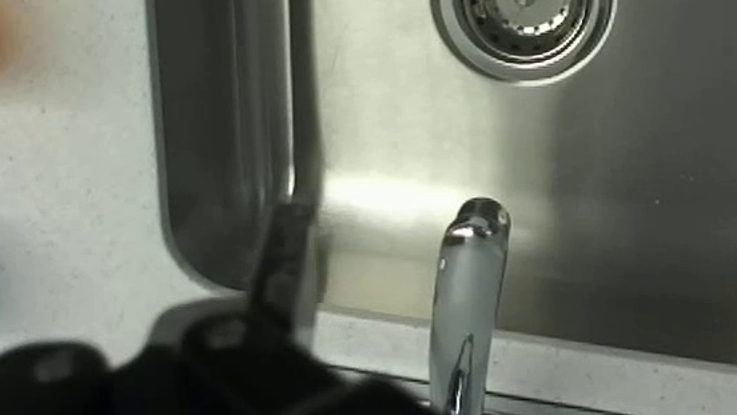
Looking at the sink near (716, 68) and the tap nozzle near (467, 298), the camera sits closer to the tap nozzle.
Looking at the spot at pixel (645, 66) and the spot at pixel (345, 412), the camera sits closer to the spot at pixel (345, 412).
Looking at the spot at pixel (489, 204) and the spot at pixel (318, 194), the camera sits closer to the spot at pixel (489, 204).
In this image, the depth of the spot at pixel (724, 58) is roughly 23.8in.
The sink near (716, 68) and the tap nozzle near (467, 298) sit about 12.2in from each other.
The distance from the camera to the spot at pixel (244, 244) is 26.6in.
